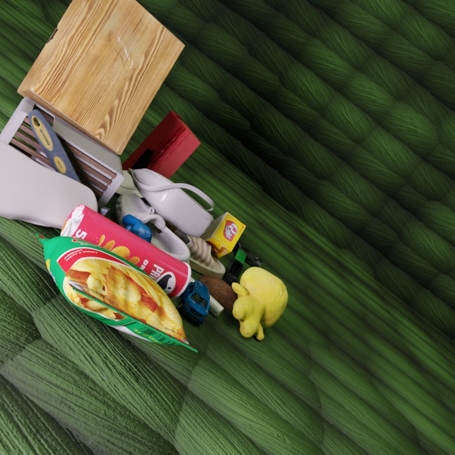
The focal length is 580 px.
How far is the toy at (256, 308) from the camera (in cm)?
121.6
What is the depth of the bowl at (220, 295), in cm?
126.2
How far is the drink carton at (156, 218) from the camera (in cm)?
144.7
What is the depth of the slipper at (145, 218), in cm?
117.9
